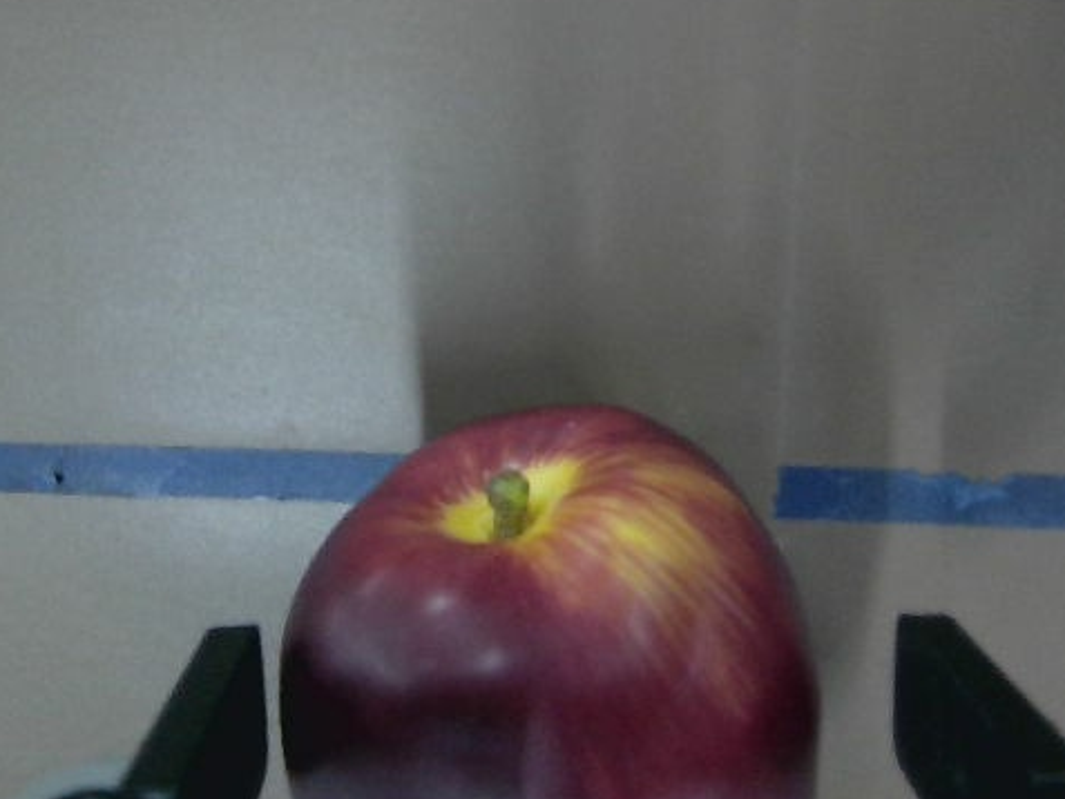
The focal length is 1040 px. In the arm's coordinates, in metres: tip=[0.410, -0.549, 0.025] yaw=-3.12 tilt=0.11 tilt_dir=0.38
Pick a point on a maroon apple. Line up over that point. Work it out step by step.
Maroon apple: pixel (548, 617)
Spot straight below the gripper: (577, 567)
Error right in the image ≈ -0.001 m
Error up in the image ≈ 0.022 m (measured in the arm's xy plane; from this camera angle, the point appears below the landing spot)
Image right, in the arm's axes = (cos(yaw), sin(yaw)) = (cos(-3.12), sin(-3.12)) = (-1.000, -0.022)
Image up, in the arm's axes = (-sin(yaw), cos(yaw)) = (0.022, -1.000)
Move = error right · image right + error up · image up = -0.001 · (-1.000, -0.022) + 0.022 · (0.022, -1.000) = (0.001, -0.022) m
New position = tip + move = (0.410, -0.549) + (0.001, -0.022) = (0.411, -0.571) m
Distance to move = √(0.001² + (-0.022)²) = 0.022 m
Already lined up (within 0.02 m)? 0.022 ≥ 0.02, so no
